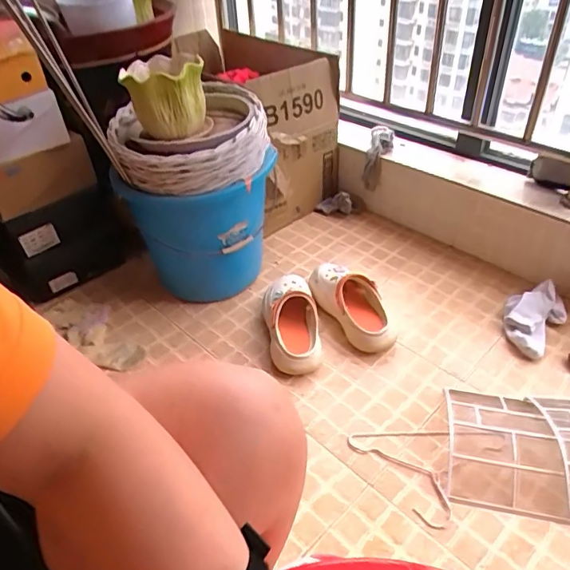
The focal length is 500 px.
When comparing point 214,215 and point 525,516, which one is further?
point 214,215

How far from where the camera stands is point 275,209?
4.331 ft

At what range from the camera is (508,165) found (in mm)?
1244

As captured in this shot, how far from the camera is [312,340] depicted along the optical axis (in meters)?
1.081

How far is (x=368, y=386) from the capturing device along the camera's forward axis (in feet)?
3.338

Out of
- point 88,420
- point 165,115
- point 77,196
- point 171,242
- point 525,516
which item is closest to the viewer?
point 88,420

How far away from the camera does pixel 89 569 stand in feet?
0.961

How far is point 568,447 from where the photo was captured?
0.843m

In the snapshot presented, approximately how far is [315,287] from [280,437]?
0.814 meters

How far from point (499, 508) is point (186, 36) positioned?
1.419 meters

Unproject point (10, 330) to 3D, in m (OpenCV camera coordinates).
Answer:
(-0.139, 0.023, 0.252)

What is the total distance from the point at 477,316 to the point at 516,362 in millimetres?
150

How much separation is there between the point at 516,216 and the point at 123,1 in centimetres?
98.0

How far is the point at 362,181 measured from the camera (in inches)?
53.67

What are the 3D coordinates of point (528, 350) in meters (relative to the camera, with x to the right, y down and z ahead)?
(0.518, 0.138, 1.057)

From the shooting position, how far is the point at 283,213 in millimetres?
1409

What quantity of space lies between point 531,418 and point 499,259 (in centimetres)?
46.3

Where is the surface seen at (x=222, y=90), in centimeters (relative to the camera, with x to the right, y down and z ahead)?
(-13.3, -41.4, 105.9)

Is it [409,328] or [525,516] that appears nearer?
[525,516]

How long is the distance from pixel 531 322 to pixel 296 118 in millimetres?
716

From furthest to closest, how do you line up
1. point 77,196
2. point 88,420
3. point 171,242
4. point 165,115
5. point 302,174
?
point 302,174 → point 77,196 → point 171,242 → point 165,115 → point 88,420

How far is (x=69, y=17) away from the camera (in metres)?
1.012

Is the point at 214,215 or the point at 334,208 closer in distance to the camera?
the point at 214,215
